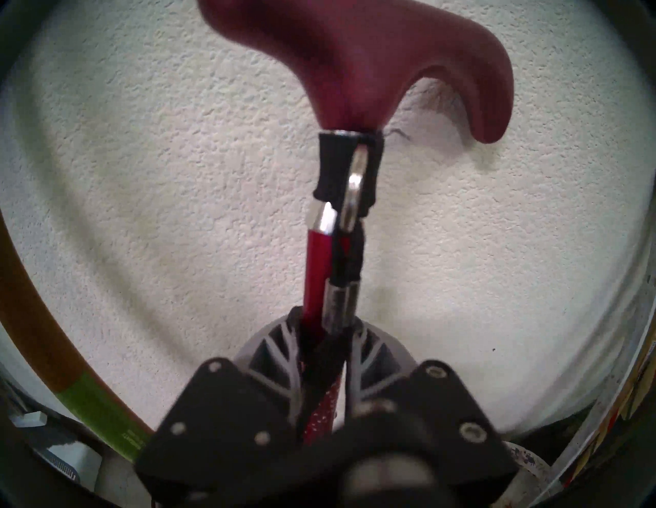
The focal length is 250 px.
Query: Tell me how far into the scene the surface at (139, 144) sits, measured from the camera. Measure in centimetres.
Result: approximately 10.7 centimetres
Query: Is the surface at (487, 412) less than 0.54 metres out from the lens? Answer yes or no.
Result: yes
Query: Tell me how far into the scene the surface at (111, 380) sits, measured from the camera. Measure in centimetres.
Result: approximately 23.2 centimetres
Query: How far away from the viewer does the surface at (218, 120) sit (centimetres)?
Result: approximately 10.5 centimetres
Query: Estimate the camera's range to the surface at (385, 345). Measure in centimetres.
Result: approximately 9.5 centimetres
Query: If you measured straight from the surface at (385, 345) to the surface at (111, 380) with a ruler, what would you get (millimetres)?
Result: approximately 317 millimetres
